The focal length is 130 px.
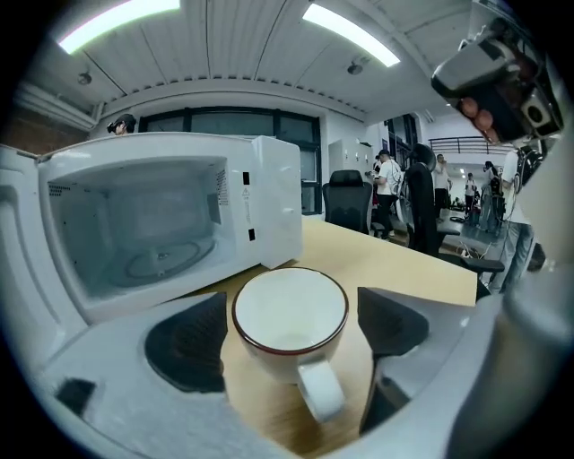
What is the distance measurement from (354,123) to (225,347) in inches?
153.29

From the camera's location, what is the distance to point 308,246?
1.265 ft

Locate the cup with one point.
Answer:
(290,309)

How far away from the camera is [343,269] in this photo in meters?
0.265

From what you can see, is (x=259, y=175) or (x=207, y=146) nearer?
(x=207, y=146)

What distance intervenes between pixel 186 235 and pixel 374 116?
4047mm

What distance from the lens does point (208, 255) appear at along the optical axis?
0.232m

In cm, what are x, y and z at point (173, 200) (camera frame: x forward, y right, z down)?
(30.2, -31.8, -7.8)

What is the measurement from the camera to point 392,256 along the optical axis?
292 mm

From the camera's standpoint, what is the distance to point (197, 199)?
0.347m

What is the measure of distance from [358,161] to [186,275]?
2.857 metres

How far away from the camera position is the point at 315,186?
2801 mm

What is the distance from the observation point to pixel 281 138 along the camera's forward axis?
7.726ft

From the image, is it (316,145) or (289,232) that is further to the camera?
(316,145)

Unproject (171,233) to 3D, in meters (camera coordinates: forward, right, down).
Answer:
(0.308, -0.328, 0.013)

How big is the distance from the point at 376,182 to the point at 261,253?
2.414 meters

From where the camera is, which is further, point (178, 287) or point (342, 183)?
point (342, 183)

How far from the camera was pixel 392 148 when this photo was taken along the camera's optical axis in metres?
3.407
